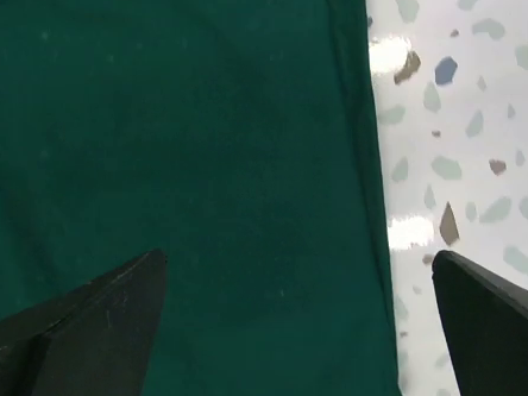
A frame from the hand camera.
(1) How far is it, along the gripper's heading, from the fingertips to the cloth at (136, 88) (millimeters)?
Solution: 121 millimeters.
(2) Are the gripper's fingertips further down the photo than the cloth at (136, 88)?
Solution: Yes.
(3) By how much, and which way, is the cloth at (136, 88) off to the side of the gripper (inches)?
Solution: Left by 3.4 inches.
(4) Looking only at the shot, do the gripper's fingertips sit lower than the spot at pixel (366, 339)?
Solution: No.
